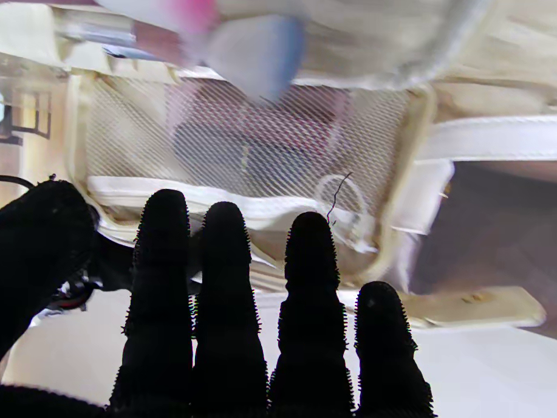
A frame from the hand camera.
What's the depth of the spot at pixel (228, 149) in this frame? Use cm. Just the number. 20.2
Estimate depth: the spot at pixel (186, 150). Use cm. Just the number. 21.0
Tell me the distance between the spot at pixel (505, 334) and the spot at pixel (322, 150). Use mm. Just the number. 408
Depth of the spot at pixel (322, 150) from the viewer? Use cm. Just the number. 19.2
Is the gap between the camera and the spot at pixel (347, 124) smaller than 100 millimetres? No
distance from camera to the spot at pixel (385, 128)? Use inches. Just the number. 7.7
